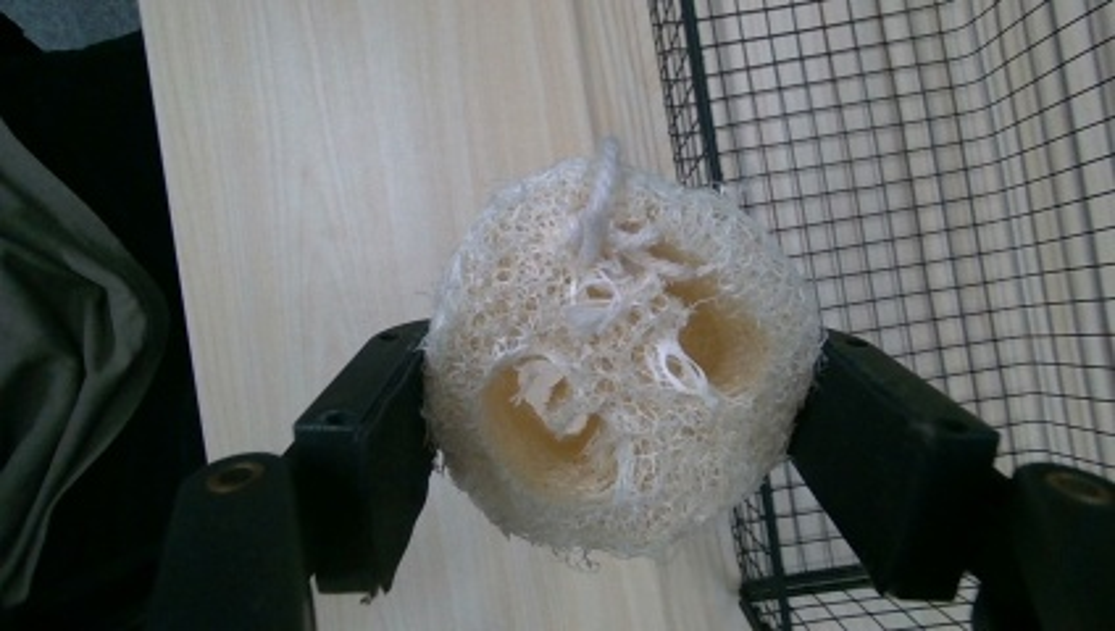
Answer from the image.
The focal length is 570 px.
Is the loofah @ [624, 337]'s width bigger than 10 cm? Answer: no
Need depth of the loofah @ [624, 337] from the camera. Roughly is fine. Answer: 0.07 m
